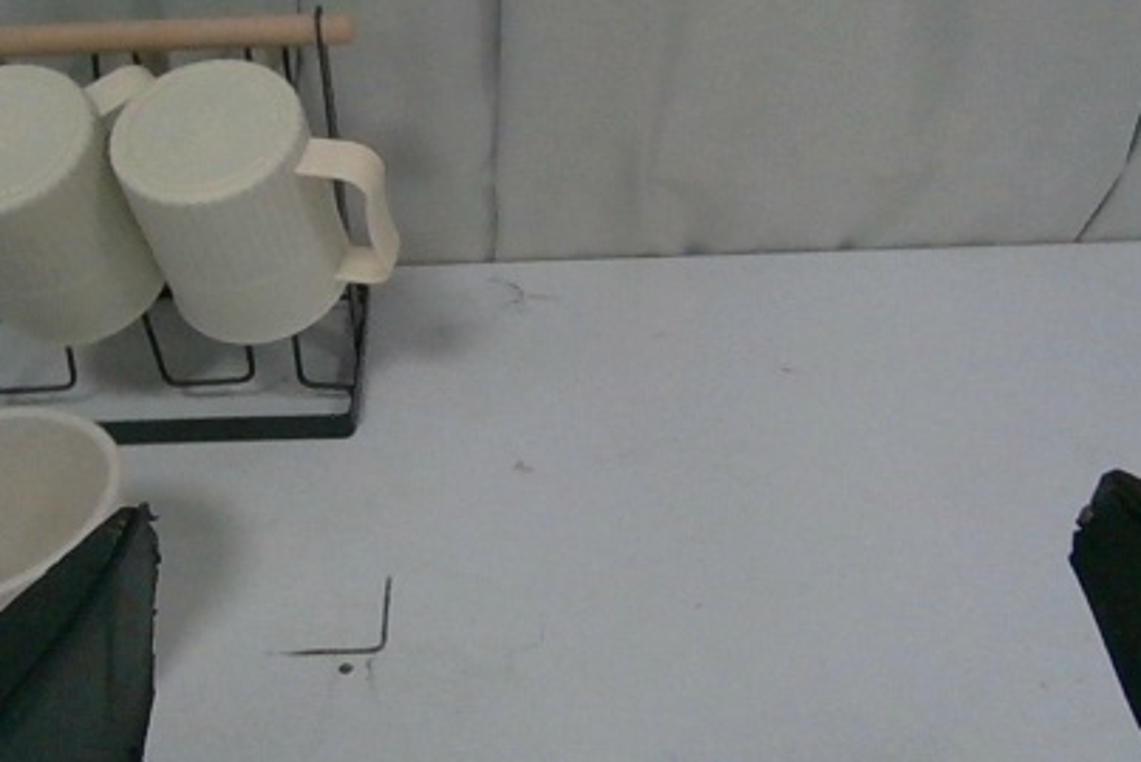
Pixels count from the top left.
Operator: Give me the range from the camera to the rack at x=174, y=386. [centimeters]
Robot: Estimated at 52.9 centimeters.
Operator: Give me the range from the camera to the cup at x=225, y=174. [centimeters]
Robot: Estimated at 41.2 centimeters.
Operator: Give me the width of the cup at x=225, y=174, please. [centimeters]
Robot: About 9.0 centimeters across.
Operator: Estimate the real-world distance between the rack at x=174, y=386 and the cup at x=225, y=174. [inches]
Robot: Somewhere around 6.2 inches.
